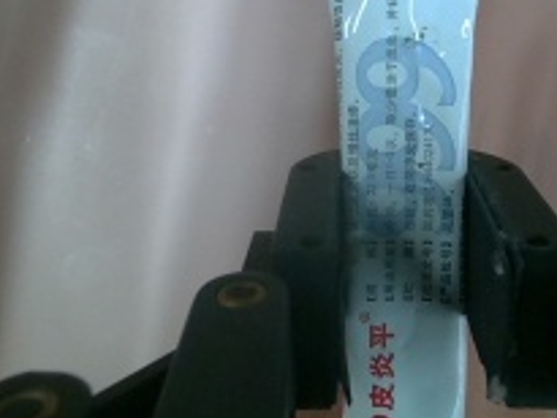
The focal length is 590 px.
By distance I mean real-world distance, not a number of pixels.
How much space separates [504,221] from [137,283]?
0.454ft

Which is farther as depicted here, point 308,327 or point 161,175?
point 161,175

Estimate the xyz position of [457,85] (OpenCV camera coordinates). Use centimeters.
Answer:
(2.8, -1.9, 8.9)

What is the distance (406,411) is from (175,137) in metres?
0.119

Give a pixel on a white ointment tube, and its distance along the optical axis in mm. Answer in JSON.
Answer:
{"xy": [400, 150], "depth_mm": 92}

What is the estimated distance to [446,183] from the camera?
0.092m

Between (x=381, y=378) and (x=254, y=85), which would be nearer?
(x=381, y=378)

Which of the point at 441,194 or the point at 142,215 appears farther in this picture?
the point at 142,215

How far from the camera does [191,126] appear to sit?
18.9cm

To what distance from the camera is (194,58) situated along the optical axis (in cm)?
18.6

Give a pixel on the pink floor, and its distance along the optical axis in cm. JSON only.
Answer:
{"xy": [42, 109], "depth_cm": 18.1}

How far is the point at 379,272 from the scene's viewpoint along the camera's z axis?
9.6 centimetres

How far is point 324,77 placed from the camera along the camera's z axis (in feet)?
0.629

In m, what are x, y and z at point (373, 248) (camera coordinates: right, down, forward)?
(0.016, 0.006, 0.095)

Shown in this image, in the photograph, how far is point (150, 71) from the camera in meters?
0.185

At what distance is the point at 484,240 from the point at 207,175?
122 millimetres

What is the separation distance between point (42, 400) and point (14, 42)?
142mm

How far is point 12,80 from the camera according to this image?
17.8 centimetres

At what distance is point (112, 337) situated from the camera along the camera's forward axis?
19.5cm
